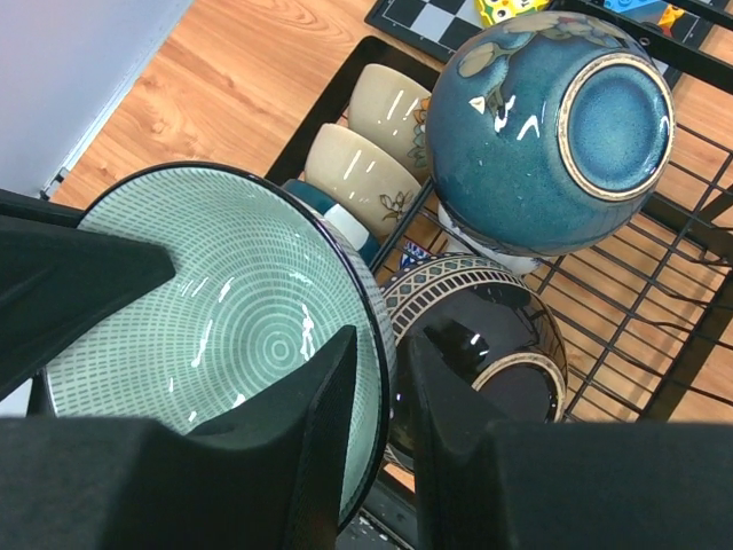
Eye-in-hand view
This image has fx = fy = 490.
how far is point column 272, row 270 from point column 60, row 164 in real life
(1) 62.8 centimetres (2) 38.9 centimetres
(1)

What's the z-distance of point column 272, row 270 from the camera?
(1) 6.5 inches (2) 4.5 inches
(1)

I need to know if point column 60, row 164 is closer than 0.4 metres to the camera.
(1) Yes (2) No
(2)

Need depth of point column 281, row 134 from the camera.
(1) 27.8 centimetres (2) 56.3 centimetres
(2)

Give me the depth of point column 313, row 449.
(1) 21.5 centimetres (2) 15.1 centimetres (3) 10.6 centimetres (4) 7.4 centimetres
(4)

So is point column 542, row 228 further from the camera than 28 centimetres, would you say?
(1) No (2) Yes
(1)

